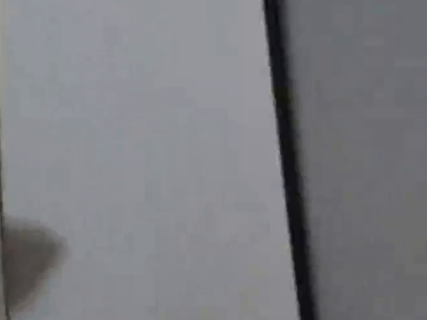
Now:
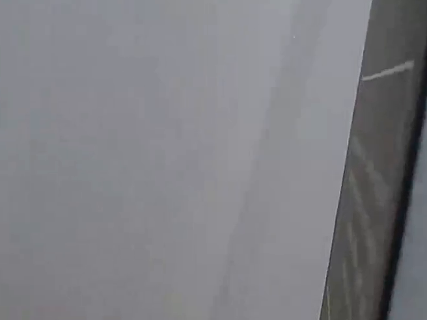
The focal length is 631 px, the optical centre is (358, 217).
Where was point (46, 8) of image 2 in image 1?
[142, 125]
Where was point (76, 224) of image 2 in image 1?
[212, 307]
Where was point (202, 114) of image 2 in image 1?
hidden
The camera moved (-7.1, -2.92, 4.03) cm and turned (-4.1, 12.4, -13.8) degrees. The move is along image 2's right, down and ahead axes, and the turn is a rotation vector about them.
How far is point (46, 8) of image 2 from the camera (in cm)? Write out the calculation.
In image 1: (142, 125)
Lens distortion: too large to triangulate
Depth ≈ 117.1 cm
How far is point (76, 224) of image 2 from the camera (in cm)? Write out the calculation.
In image 1: (212, 307)
Lens distortion: too large to triangulate
Depth ≈ 129.8 cm
